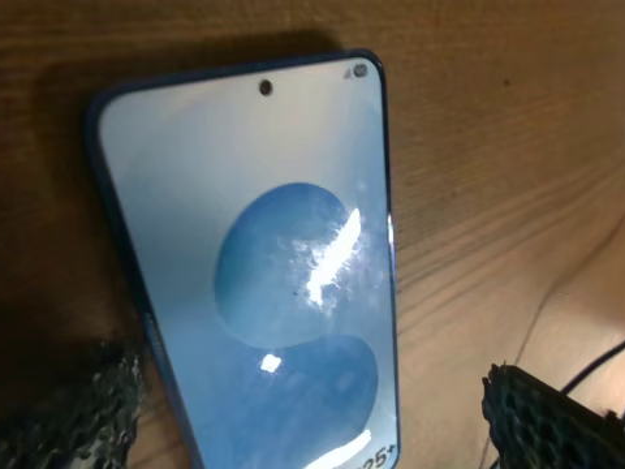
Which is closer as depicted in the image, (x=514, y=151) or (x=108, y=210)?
(x=108, y=210)

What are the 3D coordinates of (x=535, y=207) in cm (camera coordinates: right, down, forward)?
(11.6, -1.4, 21.6)

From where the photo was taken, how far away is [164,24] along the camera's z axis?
0.286 ft

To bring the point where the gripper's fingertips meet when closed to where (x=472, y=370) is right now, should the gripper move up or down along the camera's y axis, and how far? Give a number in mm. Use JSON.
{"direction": "down", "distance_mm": 36}

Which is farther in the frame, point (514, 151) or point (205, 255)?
point (514, 151)

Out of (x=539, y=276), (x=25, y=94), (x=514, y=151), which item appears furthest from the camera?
(x=539, y=276)

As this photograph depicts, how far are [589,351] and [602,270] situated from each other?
7.8cm

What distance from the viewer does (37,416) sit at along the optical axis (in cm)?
7.0

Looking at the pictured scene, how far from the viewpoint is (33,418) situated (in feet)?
0.228

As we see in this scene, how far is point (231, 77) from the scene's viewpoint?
0.085 metres

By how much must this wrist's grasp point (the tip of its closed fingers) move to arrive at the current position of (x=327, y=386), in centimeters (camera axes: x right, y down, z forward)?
(0.4, 1.1, 3.1)

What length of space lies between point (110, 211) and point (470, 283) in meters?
0.159

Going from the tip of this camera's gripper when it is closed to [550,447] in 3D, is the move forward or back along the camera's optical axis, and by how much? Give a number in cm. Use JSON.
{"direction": "back", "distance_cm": 2.7}

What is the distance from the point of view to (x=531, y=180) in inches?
8.10

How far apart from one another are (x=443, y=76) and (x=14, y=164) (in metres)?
0.128

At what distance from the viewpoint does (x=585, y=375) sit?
363mm

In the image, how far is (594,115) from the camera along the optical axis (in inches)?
9.35

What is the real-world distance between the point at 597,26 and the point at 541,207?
0.317 ft

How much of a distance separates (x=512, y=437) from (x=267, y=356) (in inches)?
2.29

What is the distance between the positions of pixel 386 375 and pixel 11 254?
0.113 meters

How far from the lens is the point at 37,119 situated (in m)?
0.078

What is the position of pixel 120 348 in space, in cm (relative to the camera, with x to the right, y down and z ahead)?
(-4.3, 2.6, 9.6)

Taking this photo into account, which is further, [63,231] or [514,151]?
[514,151]

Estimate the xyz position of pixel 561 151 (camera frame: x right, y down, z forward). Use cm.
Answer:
(13.3, -4.4, 22.1)

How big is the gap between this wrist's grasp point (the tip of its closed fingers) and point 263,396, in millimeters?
23

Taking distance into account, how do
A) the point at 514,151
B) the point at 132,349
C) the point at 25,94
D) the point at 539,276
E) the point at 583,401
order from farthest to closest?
the point at 583,401 → the point at 539,276 → the point at 514,151 → the point at 132,349 → the point at 25,94

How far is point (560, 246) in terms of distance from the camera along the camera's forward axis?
0.252m
